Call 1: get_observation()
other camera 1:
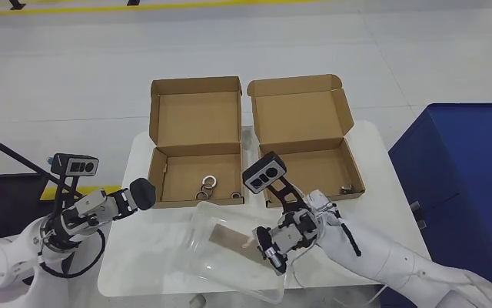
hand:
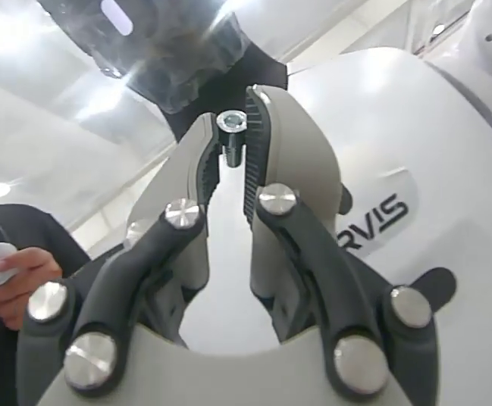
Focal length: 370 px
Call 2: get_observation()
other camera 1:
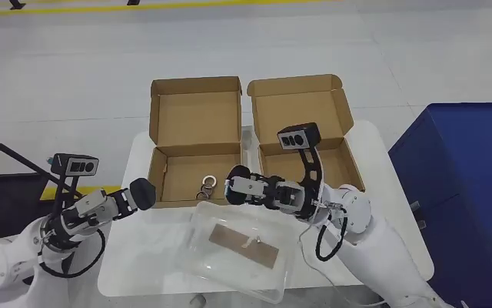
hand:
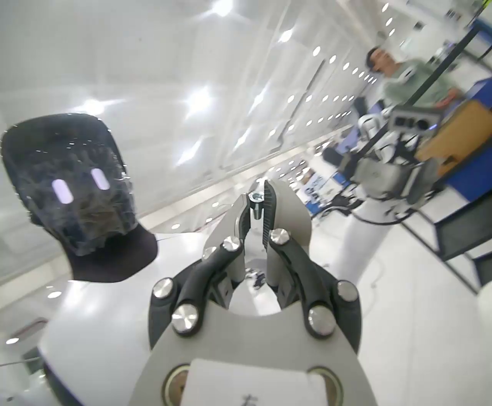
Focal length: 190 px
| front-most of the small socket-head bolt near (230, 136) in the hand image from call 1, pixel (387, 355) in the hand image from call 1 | pixel (387, 355) in the hand image from call 1 |
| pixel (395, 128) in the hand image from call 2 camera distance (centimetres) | 27 |
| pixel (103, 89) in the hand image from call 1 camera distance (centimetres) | 388 |
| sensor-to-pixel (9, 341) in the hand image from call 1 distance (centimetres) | 52 |
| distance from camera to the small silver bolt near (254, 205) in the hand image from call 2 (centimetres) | 12 |
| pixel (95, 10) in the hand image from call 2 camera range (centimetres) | 189 |
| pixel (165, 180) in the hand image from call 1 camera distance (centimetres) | 10 |
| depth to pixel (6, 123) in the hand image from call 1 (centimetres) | 365 |
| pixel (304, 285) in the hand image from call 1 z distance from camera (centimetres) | 8 |
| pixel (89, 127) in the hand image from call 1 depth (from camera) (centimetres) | 434 |
